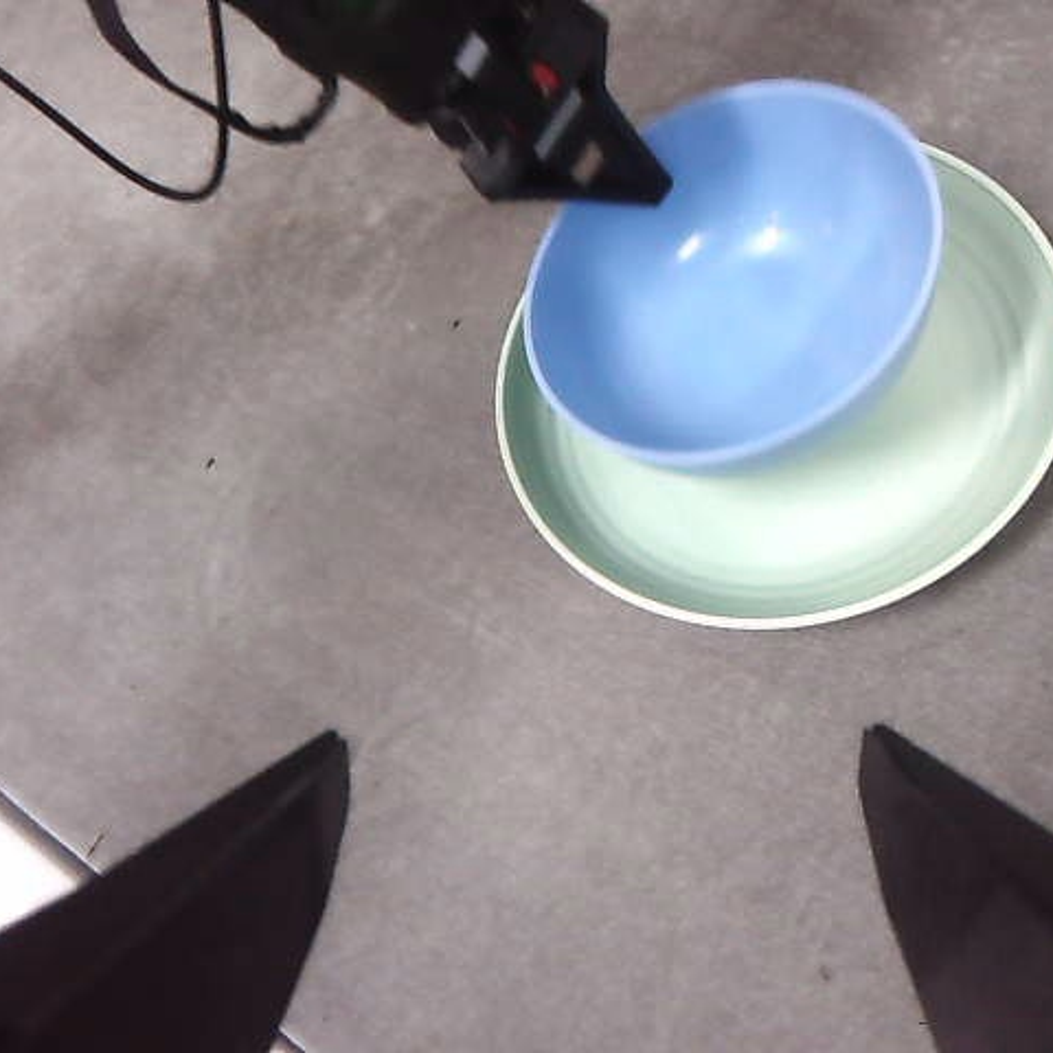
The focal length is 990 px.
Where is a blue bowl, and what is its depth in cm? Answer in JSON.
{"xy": [705, 327], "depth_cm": 36.8}
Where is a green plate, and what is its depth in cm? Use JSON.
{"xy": [836, 531], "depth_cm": 33.7}
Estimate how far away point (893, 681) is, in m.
0.318
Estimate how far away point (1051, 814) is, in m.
0.290
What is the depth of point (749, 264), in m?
0.368
